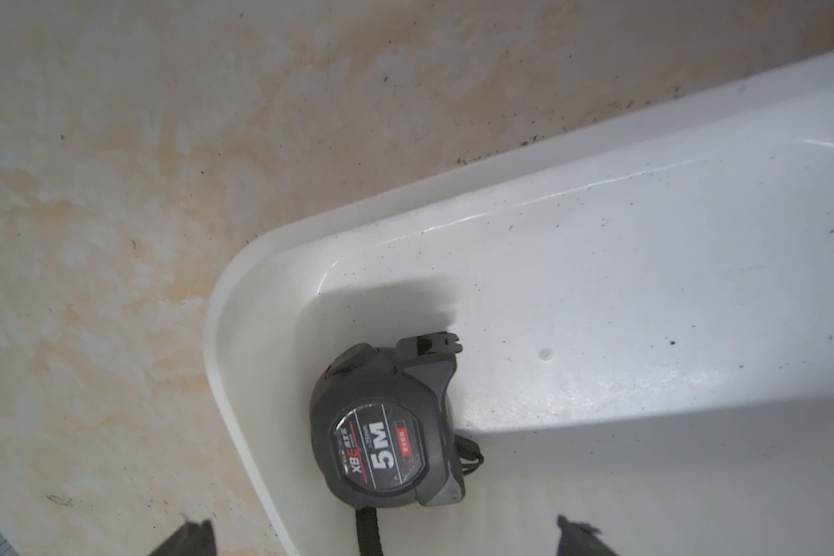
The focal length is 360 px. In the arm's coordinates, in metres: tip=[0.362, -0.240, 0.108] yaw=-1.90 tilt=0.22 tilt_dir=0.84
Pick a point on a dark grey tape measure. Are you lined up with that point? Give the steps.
Dark grey tape measure: at (380, 428)
Spot straight below the gripper: (397, 411)
Gap right in the picture ≈ -0.007 m
Gap up in the picture ≈ -0.008 m
Picture right, in the arm's axes = (cos(yaw), sin(yaw)) = (cos(-1.90), sin(-1.90)) = (-0.323, -0.946)
Picture up, in the arm's axes = (-sin(yaw), cos(yaw)) = (0.946, -0.323)
Move = gap right * picture right + gap up * picture up = -0.007 * (-0.323, -0.946) + (-0.008) * (0.946, -0.323) = (-0.005, 0.009) m
Goal = tip + move = (0.362, -0.240) + (-0.005, 0.009) = (0.357, -0.231) m
Length of the move = sqrt((-0.005)^2 + 0.009^2) = 0.010 m
Lined up (within 0.02 m)? 0.010 < 0.02, so yes
